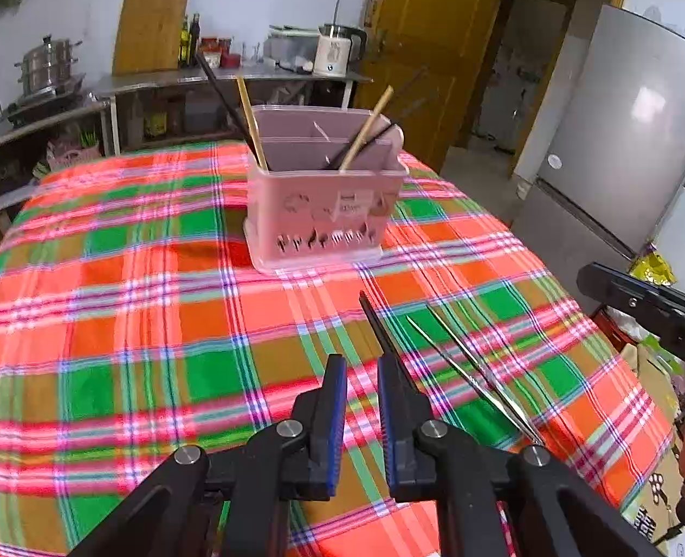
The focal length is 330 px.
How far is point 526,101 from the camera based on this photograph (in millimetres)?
3252

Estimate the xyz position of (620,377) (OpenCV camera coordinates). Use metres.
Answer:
(0.333, 0.121, 0.285)

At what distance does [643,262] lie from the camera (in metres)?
0.900

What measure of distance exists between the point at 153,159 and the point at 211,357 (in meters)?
0.434

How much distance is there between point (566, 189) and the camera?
0.959 meters

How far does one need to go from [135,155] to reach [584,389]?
0.757 metres

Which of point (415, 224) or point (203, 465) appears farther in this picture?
point (415, 224)

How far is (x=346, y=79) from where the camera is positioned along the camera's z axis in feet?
4.169

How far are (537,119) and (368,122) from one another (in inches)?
118.58

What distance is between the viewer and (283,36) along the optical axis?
1.219 m

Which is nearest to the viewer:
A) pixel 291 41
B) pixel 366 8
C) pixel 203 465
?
pixel 203 465

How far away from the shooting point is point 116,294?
0.876 feet

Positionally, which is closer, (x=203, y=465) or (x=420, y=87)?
(x=203, y=465)

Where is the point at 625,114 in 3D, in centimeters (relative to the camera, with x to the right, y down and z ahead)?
(88.8, -53.0, 67.2)

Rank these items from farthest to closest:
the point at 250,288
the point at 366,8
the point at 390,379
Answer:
the point at 366,8 > the point at 250,288 > the point at 390,379

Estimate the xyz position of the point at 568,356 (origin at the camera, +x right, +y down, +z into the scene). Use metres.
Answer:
(0.251, 0.088, 0.303)

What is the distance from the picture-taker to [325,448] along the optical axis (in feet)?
0.246

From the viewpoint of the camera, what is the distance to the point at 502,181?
8.940 feet

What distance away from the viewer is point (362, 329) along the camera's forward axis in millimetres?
297

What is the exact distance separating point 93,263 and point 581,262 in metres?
1.295

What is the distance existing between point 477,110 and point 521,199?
1.298 m

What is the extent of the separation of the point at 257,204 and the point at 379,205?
120 mm

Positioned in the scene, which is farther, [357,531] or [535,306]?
[535,306]
